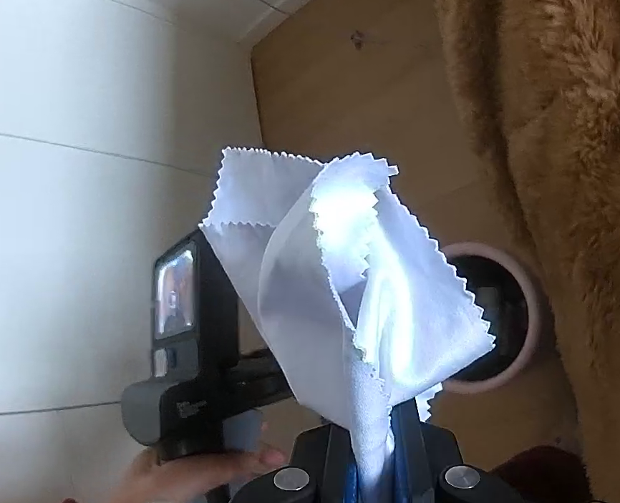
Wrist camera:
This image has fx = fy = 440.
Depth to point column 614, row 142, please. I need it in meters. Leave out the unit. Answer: 0.096
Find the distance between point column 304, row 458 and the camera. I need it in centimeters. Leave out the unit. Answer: 8.9
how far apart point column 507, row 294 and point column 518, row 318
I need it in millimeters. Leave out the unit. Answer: 36
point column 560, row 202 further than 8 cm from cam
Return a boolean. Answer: True
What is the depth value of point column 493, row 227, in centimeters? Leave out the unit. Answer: 68.5
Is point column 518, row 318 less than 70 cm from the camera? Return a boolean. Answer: True
